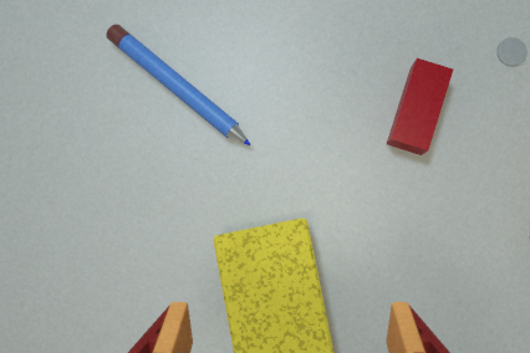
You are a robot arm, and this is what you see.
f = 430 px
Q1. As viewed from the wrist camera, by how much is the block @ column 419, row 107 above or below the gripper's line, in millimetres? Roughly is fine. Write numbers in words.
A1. twenty-three millimetres up

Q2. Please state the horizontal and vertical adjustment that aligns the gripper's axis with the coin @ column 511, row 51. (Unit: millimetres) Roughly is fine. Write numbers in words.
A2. one hundred eighty-two millimetres to the right, fifty-seven millimetres up

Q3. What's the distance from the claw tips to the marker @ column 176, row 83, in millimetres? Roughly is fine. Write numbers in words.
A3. two hundred forty-six millimetres

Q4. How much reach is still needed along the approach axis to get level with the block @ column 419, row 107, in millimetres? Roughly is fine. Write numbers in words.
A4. two hundred three millimetres

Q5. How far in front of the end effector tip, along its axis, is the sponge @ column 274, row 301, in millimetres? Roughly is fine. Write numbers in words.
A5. one hundred eighteen millimetres

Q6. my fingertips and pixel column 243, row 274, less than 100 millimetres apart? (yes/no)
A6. no

